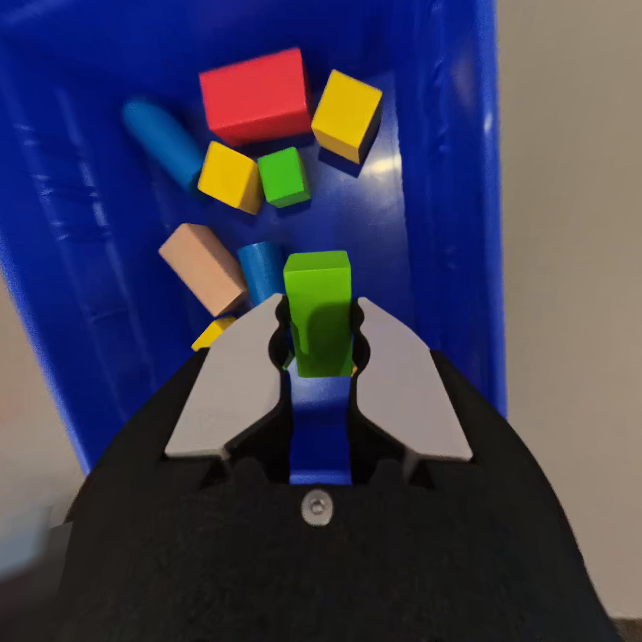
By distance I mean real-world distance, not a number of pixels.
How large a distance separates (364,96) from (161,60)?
11.8 centimetres

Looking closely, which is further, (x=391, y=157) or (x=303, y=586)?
(x=391, y=157)

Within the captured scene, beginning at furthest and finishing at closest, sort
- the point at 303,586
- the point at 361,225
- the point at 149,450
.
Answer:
1. the point at 361,225
2. the point at 149,450
3. the point at 303,586

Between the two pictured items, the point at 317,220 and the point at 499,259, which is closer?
the point at 499,259

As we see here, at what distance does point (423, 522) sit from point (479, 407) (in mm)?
38

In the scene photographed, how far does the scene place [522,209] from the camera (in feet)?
0.568

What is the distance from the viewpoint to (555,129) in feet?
0.527

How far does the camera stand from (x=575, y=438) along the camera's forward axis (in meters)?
0.202

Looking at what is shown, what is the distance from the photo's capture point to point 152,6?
0.414ft

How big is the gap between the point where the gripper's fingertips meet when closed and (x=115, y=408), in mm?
143

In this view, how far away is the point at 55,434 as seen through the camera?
295 mm

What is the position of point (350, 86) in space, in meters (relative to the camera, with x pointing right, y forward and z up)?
(0.016, 0.146, 0.128)

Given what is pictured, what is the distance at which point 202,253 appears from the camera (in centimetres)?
18.3

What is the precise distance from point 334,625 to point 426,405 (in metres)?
0.049

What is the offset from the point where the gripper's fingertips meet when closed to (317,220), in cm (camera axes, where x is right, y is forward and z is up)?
(-0.2, 5.1, 6.3)

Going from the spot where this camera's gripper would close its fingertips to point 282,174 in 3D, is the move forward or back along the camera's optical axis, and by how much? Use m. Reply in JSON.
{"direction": "forward", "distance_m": 0.024}

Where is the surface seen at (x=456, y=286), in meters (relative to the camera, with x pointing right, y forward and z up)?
(0.060, 0.120, 0.015)

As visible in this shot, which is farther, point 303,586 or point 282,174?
point 282,174

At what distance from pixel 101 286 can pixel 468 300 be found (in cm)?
20.3

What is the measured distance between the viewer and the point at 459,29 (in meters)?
0.088

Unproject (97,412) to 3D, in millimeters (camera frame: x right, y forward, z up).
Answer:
(-130, 157, -54)

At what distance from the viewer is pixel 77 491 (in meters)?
0.312

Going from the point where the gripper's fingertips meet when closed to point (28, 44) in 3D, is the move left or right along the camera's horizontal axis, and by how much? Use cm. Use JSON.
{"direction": "left", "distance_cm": 14.4}

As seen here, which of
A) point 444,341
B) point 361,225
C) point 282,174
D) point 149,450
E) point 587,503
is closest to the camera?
point 149,450

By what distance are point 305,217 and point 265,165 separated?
0.043 meters

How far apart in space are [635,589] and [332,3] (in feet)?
1.541

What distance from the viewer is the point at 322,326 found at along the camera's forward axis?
5.13 inches
